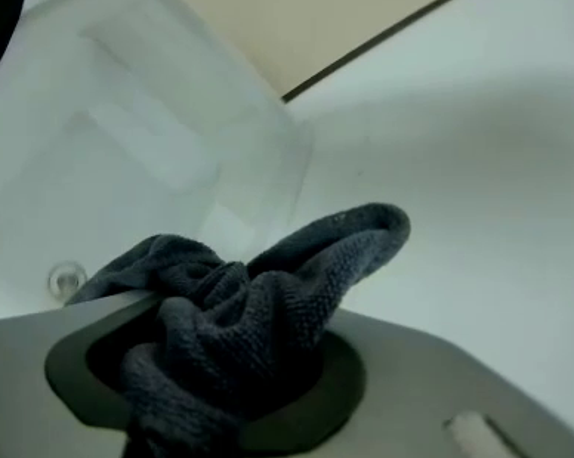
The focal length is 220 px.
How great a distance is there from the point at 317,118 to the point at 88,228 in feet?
1.786

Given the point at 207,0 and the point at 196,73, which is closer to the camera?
the point at 196,73

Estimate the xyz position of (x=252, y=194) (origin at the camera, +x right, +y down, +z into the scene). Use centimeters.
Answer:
(-6.3, -6.4, 41.4)

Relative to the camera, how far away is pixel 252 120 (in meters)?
0.419

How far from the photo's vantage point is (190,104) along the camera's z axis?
1.056 feet

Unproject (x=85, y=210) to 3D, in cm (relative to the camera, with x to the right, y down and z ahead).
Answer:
(-31.5, -1.5, 26.0)

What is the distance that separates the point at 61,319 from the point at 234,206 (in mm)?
345

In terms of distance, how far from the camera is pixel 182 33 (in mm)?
280

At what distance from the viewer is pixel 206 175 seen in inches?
14.54

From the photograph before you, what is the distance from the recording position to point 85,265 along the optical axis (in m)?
0.266

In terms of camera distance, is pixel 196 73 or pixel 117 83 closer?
pixel 117 83

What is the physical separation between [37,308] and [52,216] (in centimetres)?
15.4

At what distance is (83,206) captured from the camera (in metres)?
0.258

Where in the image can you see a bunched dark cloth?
(237, 322)

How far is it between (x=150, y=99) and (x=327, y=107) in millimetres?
419

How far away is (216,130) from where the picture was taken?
0.366 metres

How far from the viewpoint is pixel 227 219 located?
370mm
